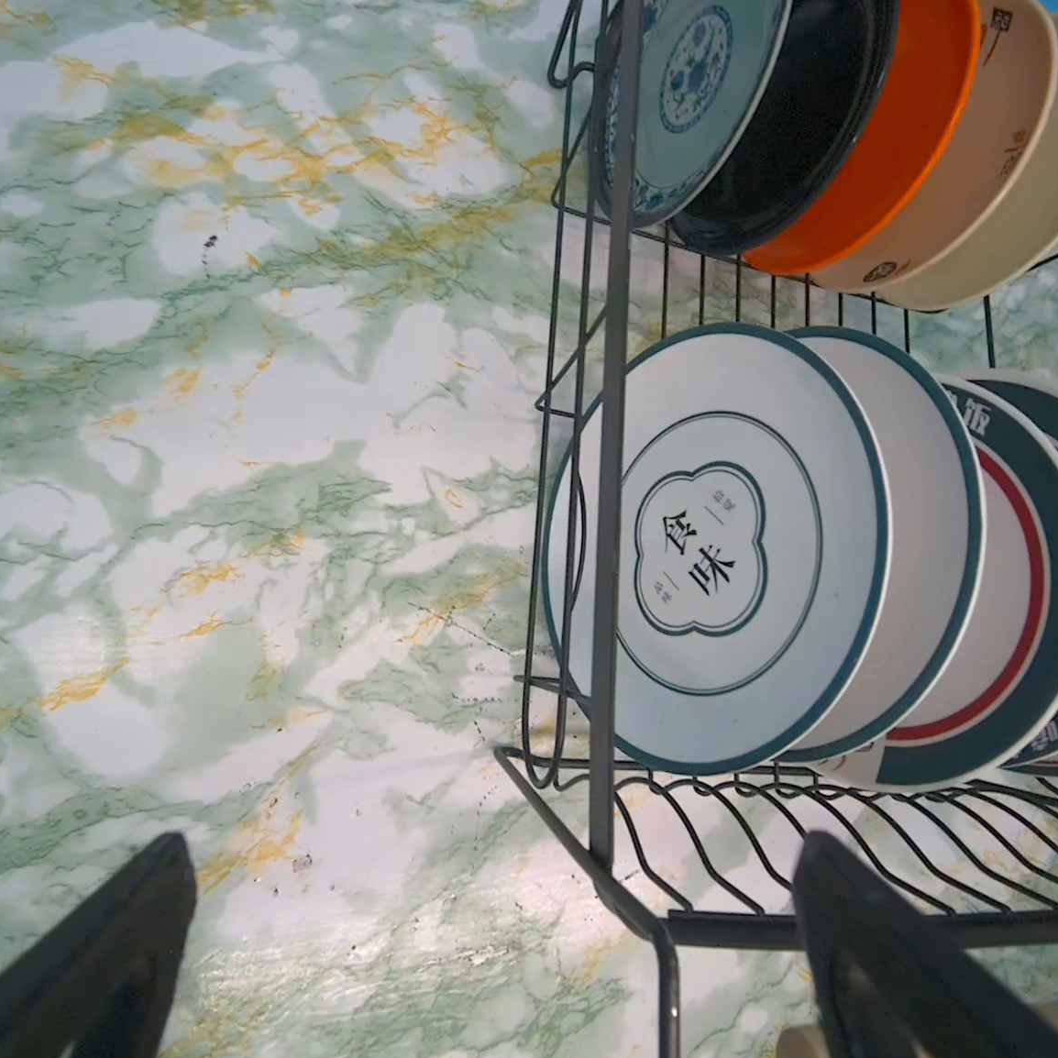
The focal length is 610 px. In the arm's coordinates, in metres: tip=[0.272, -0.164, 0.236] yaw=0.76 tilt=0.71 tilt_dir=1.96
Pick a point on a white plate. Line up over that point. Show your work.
White plate: at (754, 544)
Spot straight below the gripper: (349, 709)
Error right in the picture ≈ 0.148 m
Error up in the picture ≈ 0.065 m
Picture right, in the arm's axes = (cos(yaw), sin(yaw)) = (cos(0.76), sin(0.76)) = (0.725, 0.689)
Picture up, in the arm's axes = (-sin(yaw), cos(yaw)) = (-0.689, 0.725)
Move = error right × picture right + error up × picture up = 0.148 × (0.725, 0.689) + 0.065 × (-0.689, 0.725) = (0.063, 0.149) m
Target = tip + move = (0.272, -0.164) + (0.063, 0.149) = (0.335, -0.015) m
Length of the move = √(0.063² + 0.149²) = 0.162 m
Lined up already (within 0.02 m)? 0.162 ≥ 0.02, so no
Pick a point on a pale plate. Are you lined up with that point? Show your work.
Pale plate: at (1005, 681)
Spot straight below the gripper: (349, 709)
Error right in the picture ≈ 0.232 m
Error up in the picture ≈ 0.014 m
Picture right, in the arm's axes = (cos(yaw), sin(yaw)) = (cos(0.76), sin(0.76)) = (0.725, 0.689)
Picture up, in the arm's axes = (-sin(yaw), cos(yaw)) = (-0.689, 0.725)
Move = error right × picture right + error up × picture up = 0.232 × (0.725, 0.689) + 0.014 × (-0.689, 0.725) = (0.159, 0.170) m
Target = tip + move = (0.272, -0.164) + (0.159, 0.170) = (0.431, 0.006) m
Length of the move = √(0.159² + 0.170²) = 0.233 m
Lined up (within 0.02 m)? 0.233 ≥ 0.02, so no
